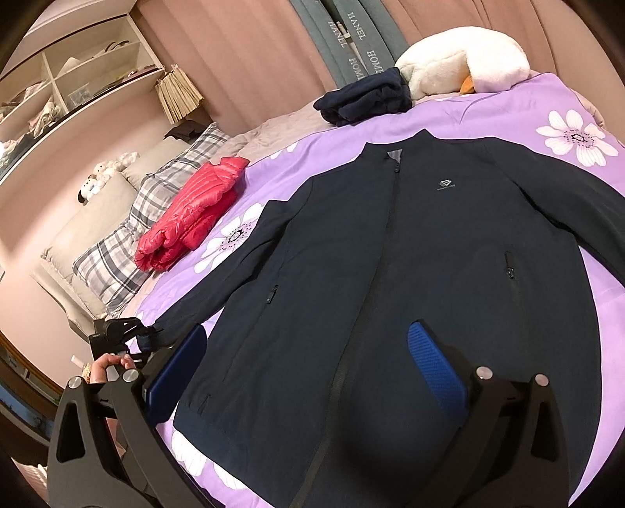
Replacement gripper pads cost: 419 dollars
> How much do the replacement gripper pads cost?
419 dollars
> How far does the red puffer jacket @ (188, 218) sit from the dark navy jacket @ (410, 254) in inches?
28.2 inches
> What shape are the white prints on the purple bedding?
Flower-shaped
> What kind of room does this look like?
A bedroom
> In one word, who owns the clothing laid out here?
Unknown
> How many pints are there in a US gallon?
There are 8 pints in a US gallon.
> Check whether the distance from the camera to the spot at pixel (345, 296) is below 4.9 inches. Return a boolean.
false
